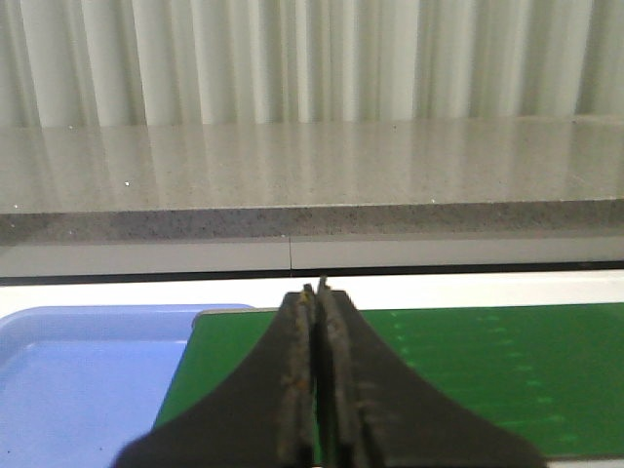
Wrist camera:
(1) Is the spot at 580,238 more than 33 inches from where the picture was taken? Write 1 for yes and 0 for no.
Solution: 0
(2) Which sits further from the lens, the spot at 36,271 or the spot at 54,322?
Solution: The spot at 36,271
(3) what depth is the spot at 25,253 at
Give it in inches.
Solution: About 22.4 inches
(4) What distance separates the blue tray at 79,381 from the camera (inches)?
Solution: About 16.2 inches
